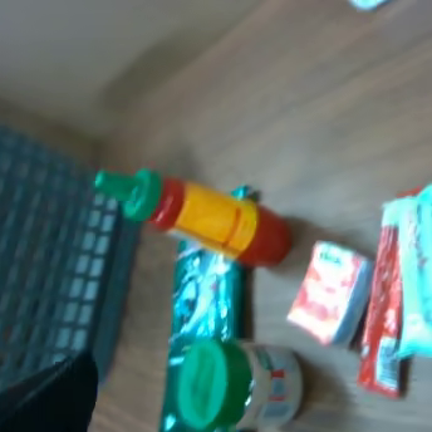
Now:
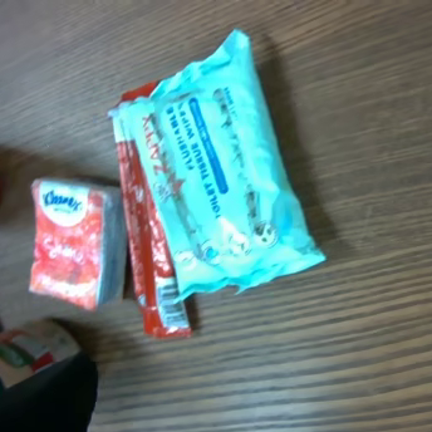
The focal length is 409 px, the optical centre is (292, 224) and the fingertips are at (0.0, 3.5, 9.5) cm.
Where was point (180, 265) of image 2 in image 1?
[408, 324]
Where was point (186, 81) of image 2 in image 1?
out of view
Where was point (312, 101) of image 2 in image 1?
out of view
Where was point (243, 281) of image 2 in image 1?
out of view
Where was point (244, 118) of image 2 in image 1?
out of view
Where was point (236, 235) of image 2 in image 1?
out of view
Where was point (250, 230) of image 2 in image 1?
out of view
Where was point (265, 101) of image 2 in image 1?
out of view
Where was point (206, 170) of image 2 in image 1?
out of view
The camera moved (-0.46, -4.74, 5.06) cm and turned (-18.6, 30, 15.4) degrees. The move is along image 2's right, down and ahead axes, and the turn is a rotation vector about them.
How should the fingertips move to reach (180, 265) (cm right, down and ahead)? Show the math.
Match in image 1: (408, 324)
Lens distortion: small
Without the rotation = (408, 324) rotated by (18.6, -30, -15.4) degrees = (193, 183)
Disparity in y = 183 − 265 = -82 px
Pixels from centre = 183 − 224 = -41 px
Depth = (focal length × move down − pixels from centre × move ahead) ÷ disparity = (409 × (-4.74) − (-41) × 5.06) ÷ (-82) = (-1938.66 − (-207.46)) ÷ (-82) = -1731.2 ÷ (-82) = 21.1 cm
Right of the camera = (x − centre x) × depth ÷ focal length = (180 − 292) × 21.1 ÷ 409 = -5.8 cm
Down from the camera = (y − centre y) × depth ÷ focal length = (265 − 224) × 21.1 ÷ 409 = 2.1 cm
From the fingertips = (right, down, depth) − fingertips = (-5.8, 2.1, 21.1) − (0.0, 3.5, 9.5) = (-5.8, -1.4, 11.6) cm
Would the fingertips close on that exact spot? no
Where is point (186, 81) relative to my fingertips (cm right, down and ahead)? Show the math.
Match in image 1: out of view, so can't triangulate
Estimated depth ≈ 21.0 cm
Right of the camera = (x − centre x) × depth ÷ focal length = (186 − 292) × 21.0 ÷ 409 = -5.4 cm
Down from the camera = (y − centre y) × depth ÷ focal length = (81 − 224) × 21.0 ÷ 409 = -7.3 cm
From the fingertips = (right, down, depth) − fingertips = (-5.4, -7.3, 21.0) − (0.0, 3.5, 9.5) = (-5.4, -10.8, 11.5) cm
Would the fingertips close on that exact spot? no
